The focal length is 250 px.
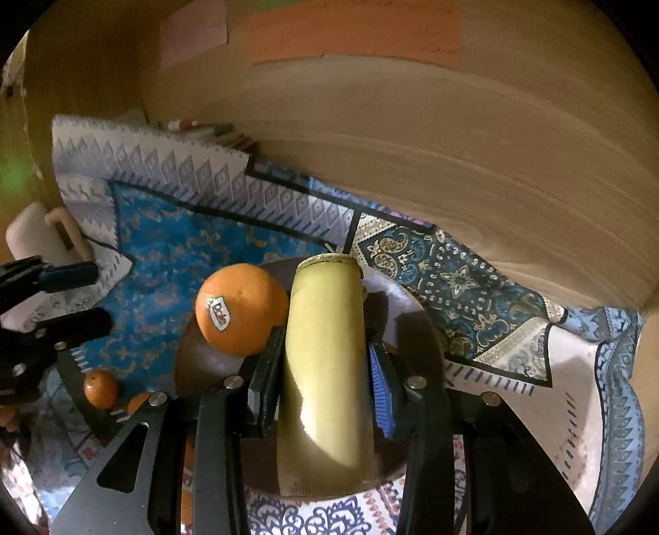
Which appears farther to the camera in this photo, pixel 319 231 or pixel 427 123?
pixel 319 231

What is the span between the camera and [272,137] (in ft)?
0.805

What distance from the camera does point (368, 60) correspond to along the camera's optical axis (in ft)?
0.498

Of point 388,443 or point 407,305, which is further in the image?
point 407,305

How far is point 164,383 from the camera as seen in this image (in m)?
0.159

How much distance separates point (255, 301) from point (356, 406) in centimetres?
9.5

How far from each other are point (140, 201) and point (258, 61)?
0.186 metres

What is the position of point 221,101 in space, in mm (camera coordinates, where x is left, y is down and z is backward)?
(122, -205, -237)

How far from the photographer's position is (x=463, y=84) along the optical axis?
13.1 cm

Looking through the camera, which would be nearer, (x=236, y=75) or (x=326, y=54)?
(x=326, y=54)

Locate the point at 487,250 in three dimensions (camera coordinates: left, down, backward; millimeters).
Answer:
(-159, -22, -208)

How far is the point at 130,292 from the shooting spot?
0.712ft

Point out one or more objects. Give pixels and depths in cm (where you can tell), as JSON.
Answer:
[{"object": "plate", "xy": [416, 329], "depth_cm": 17.6}, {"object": "orange", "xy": [239, 309], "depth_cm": 14.7}, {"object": "wooden side wall", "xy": [643, 371]}]

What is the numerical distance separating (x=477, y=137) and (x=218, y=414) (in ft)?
0.763

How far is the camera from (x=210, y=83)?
0.222m

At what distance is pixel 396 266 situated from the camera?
241mm

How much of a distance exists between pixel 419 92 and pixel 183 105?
1.014ft

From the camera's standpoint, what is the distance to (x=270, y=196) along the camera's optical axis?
23.8 cm
